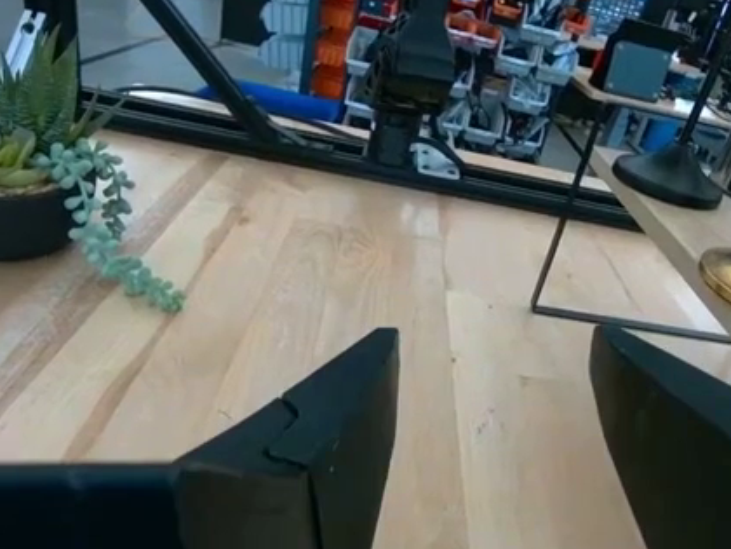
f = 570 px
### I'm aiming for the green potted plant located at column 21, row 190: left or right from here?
Should be left.

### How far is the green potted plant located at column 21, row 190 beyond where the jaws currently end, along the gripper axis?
25.1 cm ahead.

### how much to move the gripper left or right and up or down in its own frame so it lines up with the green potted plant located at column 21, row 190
The gripper should go 27.7 cm to the left and 3.0 cm down.

